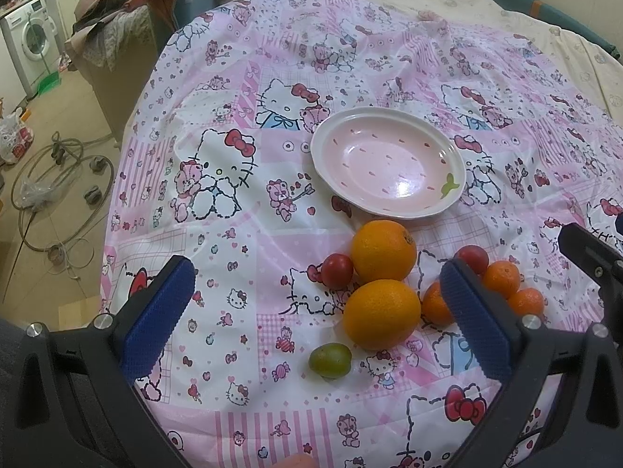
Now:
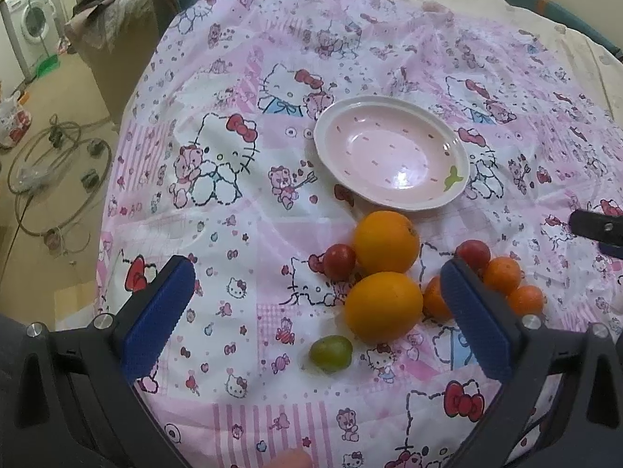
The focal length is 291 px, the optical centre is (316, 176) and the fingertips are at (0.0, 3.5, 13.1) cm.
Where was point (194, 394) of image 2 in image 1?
[196, 402]
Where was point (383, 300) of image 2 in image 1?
[382, 307]
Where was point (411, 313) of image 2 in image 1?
[410, 319]
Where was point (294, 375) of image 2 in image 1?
[295, 383]
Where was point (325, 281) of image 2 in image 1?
[324, 290]
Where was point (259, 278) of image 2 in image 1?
[259, 288]
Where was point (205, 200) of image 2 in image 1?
[205, 213]
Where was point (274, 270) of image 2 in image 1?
[273, 280]
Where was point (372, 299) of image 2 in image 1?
[370, 306]
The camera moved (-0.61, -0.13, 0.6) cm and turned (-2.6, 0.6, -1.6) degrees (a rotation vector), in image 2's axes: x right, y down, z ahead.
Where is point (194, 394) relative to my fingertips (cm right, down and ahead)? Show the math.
In image 1: (196, 402)
Lens distortion: too large to triangulate
Depth ≈ 15.4 cm
Right of the camera ≈ -9.0 cm
Down from the camera ≈ 16.0 cm
From the fingertips = (right, down, depth) − fingertips = (-9.0, 16.0, 15.4) − (0.0, 3.5, 13.1) = (-9.0, 12.5, 2.3) cm
Would closing now pinch that exact spot? no
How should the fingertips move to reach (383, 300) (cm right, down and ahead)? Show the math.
In image 1: (382, 307)
Lens distortion: too large to triangulate
Depth ≈ 19.2 cm
Right of the camera ≈ 4.9 cm
Down from the camera ≈ 8.9 cm
From the fingertips = (right, down, depth) − fingertips = (4.9, 8.9, 19.2) − (0.0, 3.5, 13.1) = (4.9, 5.4, 6.1) cm
Would closing now pinch that exact spot? no
